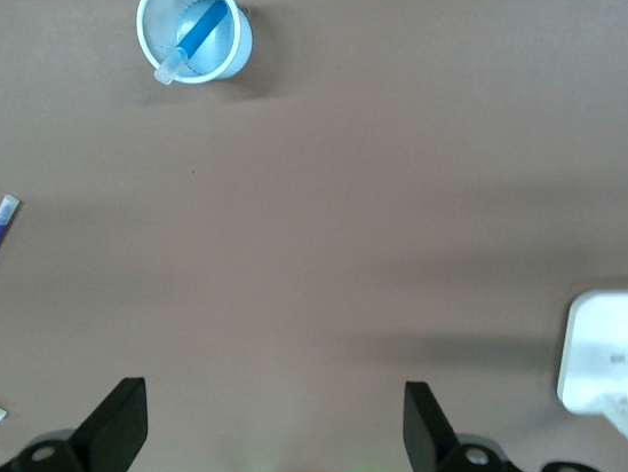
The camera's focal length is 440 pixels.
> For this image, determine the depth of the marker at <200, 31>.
About 41.0cm
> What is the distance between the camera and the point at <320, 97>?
About 48.0cm
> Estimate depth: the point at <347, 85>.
About 47.6cm
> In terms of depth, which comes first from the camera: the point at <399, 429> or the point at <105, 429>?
The point at <105, 429>
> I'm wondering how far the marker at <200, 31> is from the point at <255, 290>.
About 29.9cm
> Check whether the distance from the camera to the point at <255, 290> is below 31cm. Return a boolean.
False
